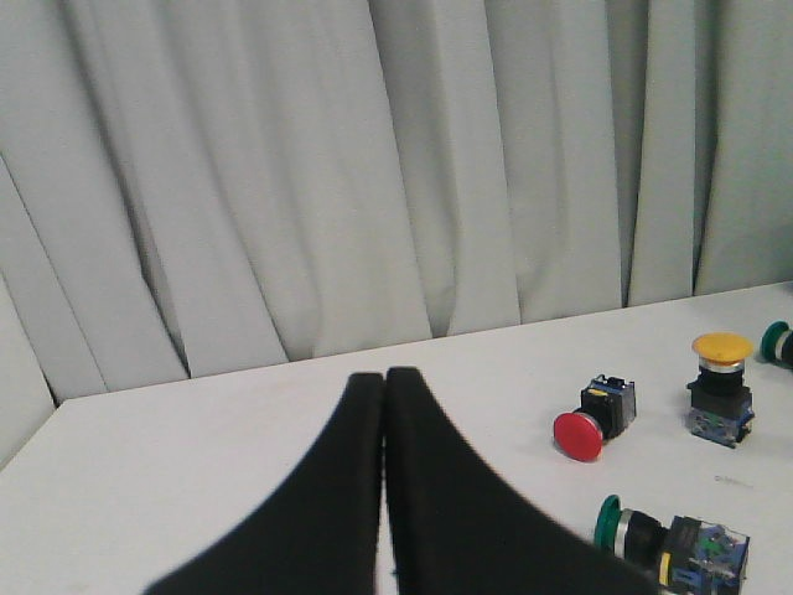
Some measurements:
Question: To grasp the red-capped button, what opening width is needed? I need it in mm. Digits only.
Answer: 36

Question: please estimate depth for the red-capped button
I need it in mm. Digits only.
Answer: 461

